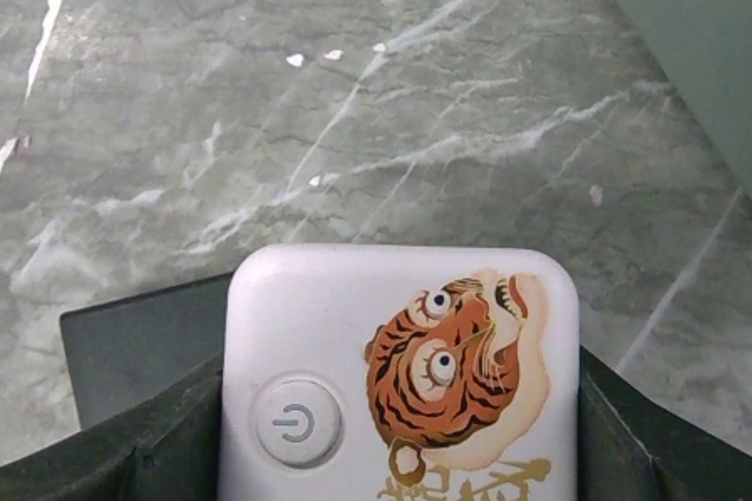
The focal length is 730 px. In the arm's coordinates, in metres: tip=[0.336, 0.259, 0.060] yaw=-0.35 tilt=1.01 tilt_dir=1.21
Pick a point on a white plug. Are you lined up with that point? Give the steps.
White plug: at (396, 424)
Spot straight below the gripper: (412, 359)
Gap right in the image ≈ -0.002 m
Gap up in the image ≈ -0.010 m
Image right, in the arm's axes = (cos(yaw), sin(yaw)) = (cos(-0.35), sin(-0.35)) = (0.939, -0.343)
Image up, in the arm's axes = (-sin(yaw), cos(yaw)) = (0.343, 0.939)
Move = gap right × image right + gap up × image up = -0.002 × (0.939, -0.343) + (-0.010) × (0.343, 0.939) = (-0.005, -0.009) m
New position = tip + move = (0.336, 0.259) + (-0.005, -0.009) = (0.331, 0.250) m
Length of the move = √((-0.005)² + (-0.009)²) = 0.010 m
Lined up (within 0.02 m)? 0.010 < 0.02, so yes
